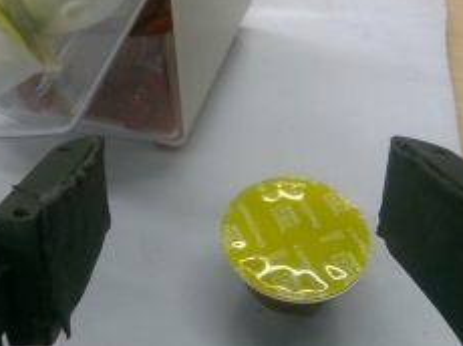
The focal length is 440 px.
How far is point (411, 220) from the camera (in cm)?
8.6
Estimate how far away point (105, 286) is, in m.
0.186
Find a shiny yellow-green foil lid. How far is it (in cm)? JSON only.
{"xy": [294, 240], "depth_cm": 15.5}
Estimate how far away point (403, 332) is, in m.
0.167
